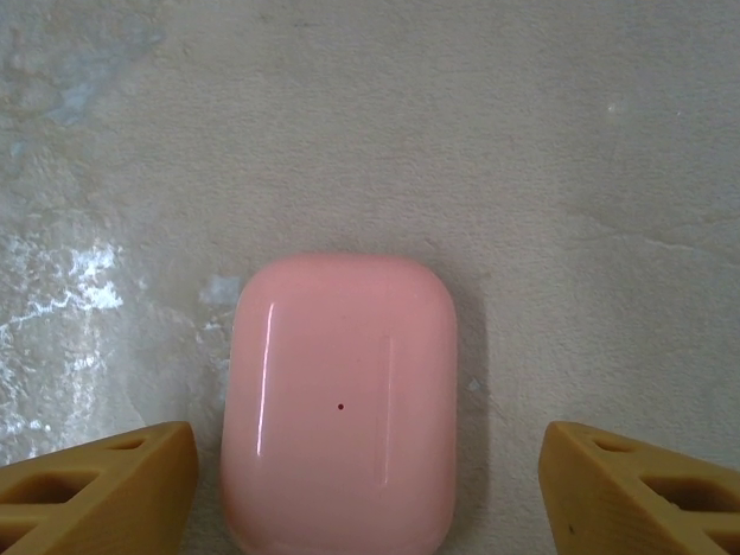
Question: For the spot at pixel (236, 246) and the pink charging case seen at (340, 403), how much farther from the camera is the first, in m?
Answer: approx. 0.027 m

Question: What's the camera's distance to the spot at pixel (722, 158), in m?
Answer: approx. 0.119 m

Question: Depth estimate for the spot at pixel (191, 262), please. In m, please.
Answer: approx. 0.109 m

Question: I want to know how far the spot at pixel (201, 304) is from the camera. In m, please.
Answer: approx. 0.107 m

Question: So how far is the spot at pixel (236, 246) from the spot at pixel (126, 90), in m?
Answer: approx. 0.051 m

Question: the depth at the spot at pixel (126, 90), in m?
Answer: approx. 0.117 m

Question: Tell me how far it is between the pink charging case seen at (340, 403) and the spot at pixel (201, 304). In m, please.
Answer: approx. 0.044 m

